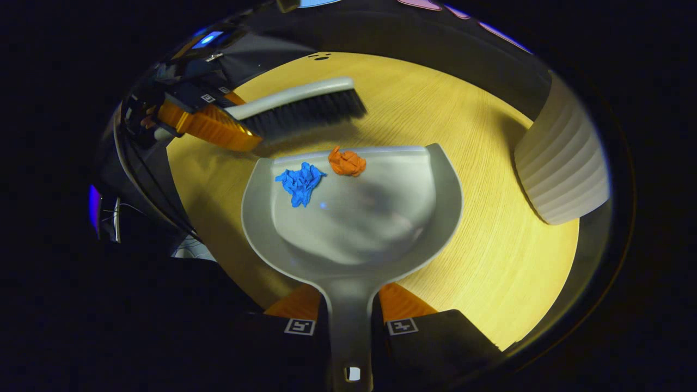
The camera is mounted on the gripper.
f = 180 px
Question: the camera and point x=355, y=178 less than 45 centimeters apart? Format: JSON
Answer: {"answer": true}

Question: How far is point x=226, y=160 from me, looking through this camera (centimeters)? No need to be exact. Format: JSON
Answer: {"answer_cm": 23}

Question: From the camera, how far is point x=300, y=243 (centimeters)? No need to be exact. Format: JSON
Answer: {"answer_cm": 16}

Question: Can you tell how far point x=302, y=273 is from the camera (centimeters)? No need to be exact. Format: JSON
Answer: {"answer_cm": 13}

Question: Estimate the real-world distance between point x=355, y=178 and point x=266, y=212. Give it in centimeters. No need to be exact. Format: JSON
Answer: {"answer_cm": 10}

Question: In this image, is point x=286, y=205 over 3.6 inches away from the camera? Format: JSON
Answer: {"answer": true}

